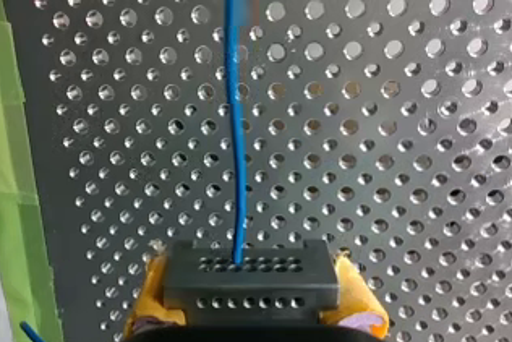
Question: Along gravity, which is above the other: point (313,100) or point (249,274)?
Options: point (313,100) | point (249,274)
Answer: point (249,274)

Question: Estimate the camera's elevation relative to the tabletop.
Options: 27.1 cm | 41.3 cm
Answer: 27.1 cm

